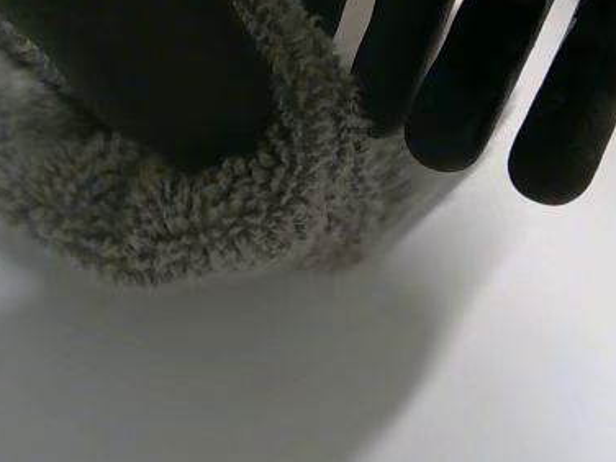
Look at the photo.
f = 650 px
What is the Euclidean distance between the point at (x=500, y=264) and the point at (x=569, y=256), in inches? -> 2.1 in
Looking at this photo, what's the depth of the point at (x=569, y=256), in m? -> 0.381 m
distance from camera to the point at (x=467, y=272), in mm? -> 347 mm
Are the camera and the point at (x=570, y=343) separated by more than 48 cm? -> no
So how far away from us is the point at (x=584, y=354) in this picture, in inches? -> 13.5 in
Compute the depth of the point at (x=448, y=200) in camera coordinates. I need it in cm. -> 36.4 cm
